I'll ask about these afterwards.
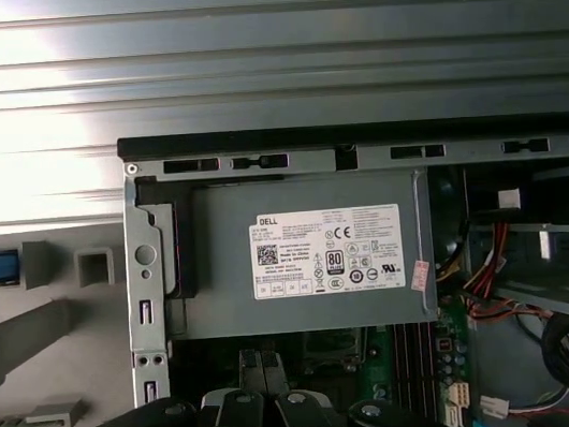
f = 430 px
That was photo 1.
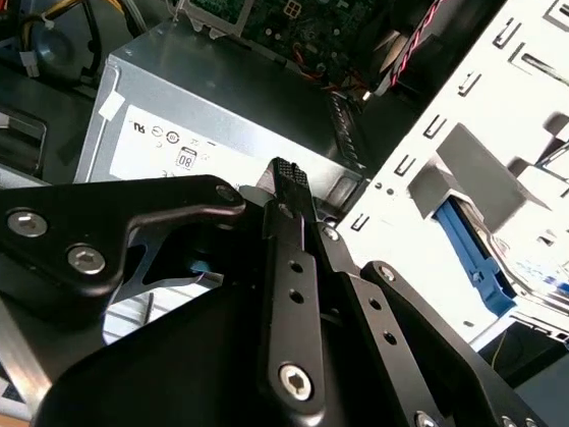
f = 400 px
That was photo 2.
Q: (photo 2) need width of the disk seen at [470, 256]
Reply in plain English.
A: About 20 mm, judging by the image.
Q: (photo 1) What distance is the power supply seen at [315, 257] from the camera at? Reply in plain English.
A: About 216 mm from the camera.
